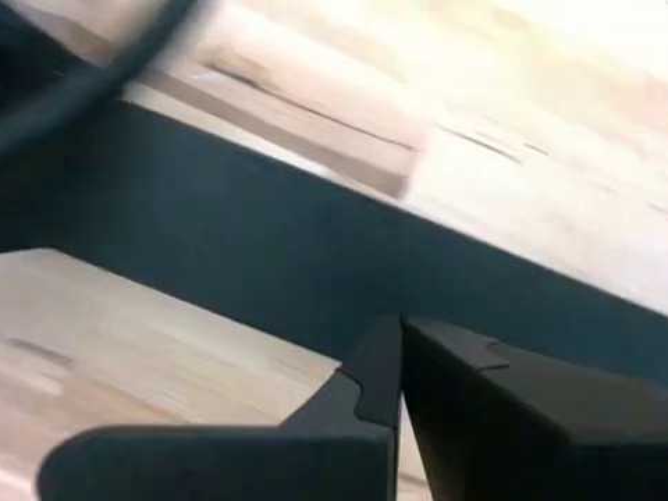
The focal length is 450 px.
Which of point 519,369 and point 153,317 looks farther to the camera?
point 153,317

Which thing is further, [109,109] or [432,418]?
[109,109]

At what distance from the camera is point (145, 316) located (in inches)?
7.54

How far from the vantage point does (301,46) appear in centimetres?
18.1

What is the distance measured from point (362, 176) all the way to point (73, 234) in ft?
0.399

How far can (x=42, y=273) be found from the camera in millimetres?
192

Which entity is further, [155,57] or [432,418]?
[155,57]

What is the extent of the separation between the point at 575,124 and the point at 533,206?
0.037 m

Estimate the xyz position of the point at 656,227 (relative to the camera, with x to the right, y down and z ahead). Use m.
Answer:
(0.134, -0.010, 0.179)

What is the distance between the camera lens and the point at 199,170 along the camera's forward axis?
18.6cm

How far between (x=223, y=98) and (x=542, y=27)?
0.132 metres

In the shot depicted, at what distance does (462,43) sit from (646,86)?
77 millimetres

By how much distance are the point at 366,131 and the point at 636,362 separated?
0.491ft

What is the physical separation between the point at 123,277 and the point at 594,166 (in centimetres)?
20.0

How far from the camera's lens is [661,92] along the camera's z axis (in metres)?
0.176

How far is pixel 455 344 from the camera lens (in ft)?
0.248

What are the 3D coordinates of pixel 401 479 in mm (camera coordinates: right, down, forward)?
(29, 98, 190)

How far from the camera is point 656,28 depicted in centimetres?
17.4

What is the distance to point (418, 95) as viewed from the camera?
181mm

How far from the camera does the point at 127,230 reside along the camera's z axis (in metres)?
0.189

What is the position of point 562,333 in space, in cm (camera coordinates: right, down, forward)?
(9.6, 3.5, 18.4)
